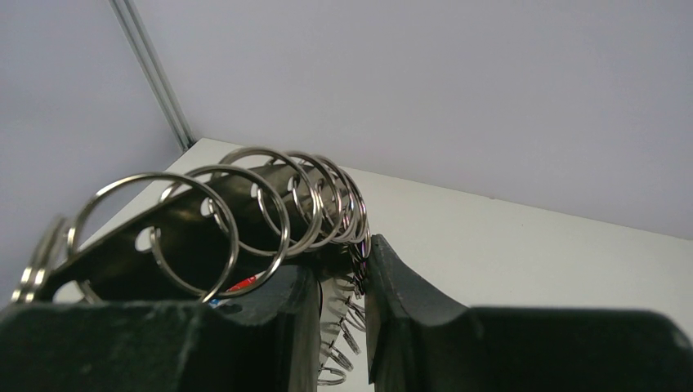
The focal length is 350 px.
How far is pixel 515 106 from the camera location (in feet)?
1.776

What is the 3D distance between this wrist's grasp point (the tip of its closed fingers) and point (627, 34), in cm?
49.2

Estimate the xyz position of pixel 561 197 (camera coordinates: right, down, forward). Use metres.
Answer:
(0.379, -0.003, 0.621)

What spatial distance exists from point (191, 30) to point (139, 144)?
0.966 feet

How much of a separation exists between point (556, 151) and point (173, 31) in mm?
739

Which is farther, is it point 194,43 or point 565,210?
point 194,43

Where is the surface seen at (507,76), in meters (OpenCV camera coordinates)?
(0.236, -0.180, 0.514)

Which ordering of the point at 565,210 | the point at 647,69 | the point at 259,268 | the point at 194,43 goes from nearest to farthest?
the point at 259,268, the point at 647,69, the point at 565,210, the point at 194,43

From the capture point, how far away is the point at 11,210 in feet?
1.969

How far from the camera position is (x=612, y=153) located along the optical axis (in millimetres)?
532

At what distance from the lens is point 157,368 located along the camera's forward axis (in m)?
0.030

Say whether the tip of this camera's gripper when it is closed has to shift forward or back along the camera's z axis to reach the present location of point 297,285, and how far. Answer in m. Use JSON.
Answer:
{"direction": "back", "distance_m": 0.060}

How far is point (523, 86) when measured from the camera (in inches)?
20.27

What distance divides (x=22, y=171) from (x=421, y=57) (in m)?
0.698

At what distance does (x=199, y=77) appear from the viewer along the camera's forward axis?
752 millimetres

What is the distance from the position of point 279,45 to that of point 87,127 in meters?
0.415

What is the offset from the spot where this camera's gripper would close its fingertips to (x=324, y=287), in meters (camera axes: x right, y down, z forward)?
(-0.007, 0.015, -0.017)

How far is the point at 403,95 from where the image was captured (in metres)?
0.602

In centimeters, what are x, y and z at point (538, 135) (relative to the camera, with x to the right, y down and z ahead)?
(30.5, -10.1, 56.0)

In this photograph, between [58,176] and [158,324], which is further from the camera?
[58,176]

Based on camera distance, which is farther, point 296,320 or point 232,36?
point 232,36

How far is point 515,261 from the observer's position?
1.912 ft

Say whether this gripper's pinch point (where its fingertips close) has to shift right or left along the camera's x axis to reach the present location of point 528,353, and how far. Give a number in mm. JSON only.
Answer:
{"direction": "right", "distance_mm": 17}

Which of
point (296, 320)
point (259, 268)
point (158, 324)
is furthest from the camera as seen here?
point (259, 268)

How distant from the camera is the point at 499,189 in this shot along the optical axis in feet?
2.160

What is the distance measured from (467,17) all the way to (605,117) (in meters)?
0.245

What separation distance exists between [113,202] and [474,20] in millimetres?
767
